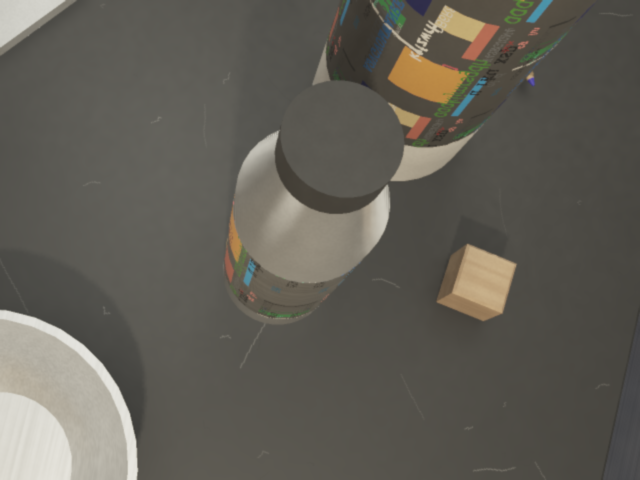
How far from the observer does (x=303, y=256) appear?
7.87 inches

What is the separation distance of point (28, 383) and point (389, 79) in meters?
0.175

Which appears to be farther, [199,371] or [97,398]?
[199,371]

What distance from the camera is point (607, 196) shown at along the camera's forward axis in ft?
1.128

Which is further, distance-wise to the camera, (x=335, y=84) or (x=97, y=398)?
(x=97, y=398)

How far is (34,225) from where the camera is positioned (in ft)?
0.970

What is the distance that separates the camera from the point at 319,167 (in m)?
0.168

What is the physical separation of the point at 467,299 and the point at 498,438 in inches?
2.44

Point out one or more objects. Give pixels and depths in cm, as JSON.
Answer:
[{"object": "bottle", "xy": [311, 201], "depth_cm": 17.4}]

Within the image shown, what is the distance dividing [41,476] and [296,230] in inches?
6.04

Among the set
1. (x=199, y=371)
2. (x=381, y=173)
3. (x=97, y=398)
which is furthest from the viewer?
(x=199, y=371)

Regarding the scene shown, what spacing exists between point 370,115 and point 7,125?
0.196 m

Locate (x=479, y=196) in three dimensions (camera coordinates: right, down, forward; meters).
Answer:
(0.074, -0.020, 0.333)

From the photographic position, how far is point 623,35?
370 millimetres

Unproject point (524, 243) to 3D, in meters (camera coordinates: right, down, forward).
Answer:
(0.094, 0.002, 0.330)

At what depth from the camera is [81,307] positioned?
29.0 centimetres

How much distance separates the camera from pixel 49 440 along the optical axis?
0.891 ft

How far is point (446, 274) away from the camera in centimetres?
31.6
